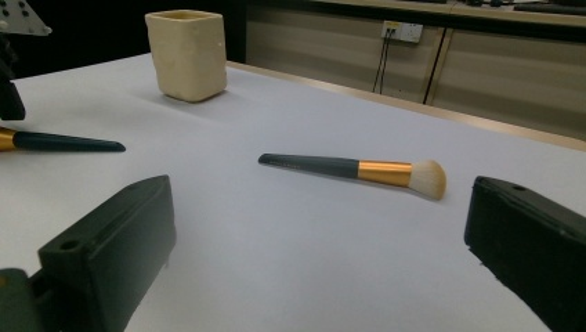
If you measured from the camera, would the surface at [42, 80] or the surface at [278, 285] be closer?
the surface at [278, 285]
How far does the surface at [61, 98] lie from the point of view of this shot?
about 0.420m
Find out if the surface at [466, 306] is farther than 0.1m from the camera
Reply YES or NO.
YES
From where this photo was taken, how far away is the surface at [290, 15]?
about 1.534m
